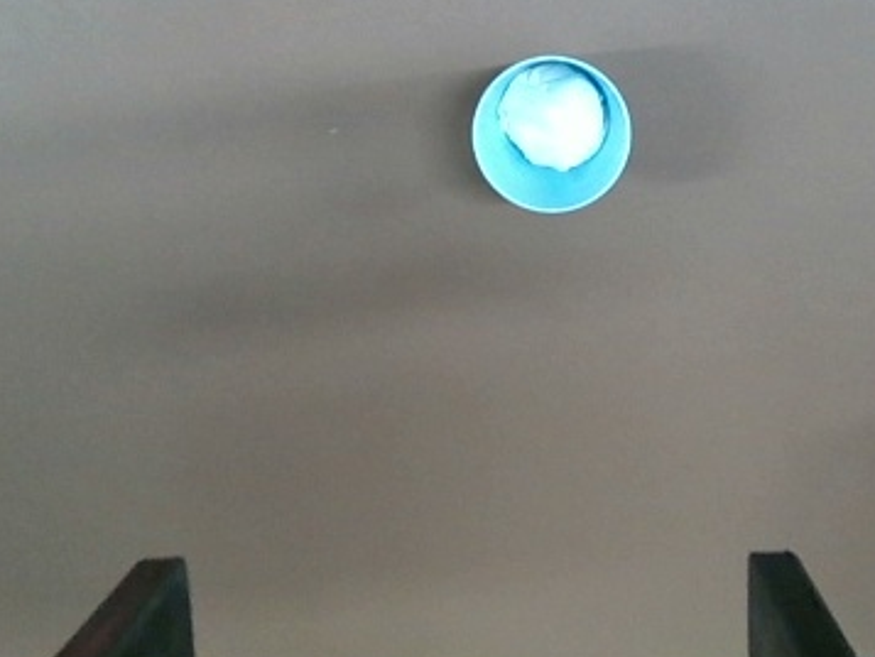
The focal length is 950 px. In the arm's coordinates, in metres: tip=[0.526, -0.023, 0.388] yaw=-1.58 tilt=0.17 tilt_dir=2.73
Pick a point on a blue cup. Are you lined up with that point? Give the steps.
Blue cup: at (547, 192)
Going straight down, the gripper lands at: (554, 148)
Gap right in the image ≈ -0.004 m
Gap up in the image ≈ -0.022 m
Image right, in the arm's axes = (cos(yaw), sin(yaw)) = (cos(-1.58), sin(-1.58)) = (-0.009, -1.000)
Image up, in the arm's axes = (-sin(yaw), cos(yaw)) = (1.000, -0.009)
Move = gap right * image right + gap up * image up = -0.004 * (-0.009, -1.000) + (-0.022) * (1.000, -0.009) = (-0.022, 0.004) m
Goal = tip + move = (0.526, -0.023) + (-0.022, 0.004) = (0.504, -0.019) m
Distance to move = sqrt((-0.022)^2 + 0.004^2) = 0.022 m
Lined up (within 0.02 m)? 0.022 >= 0.02, so no
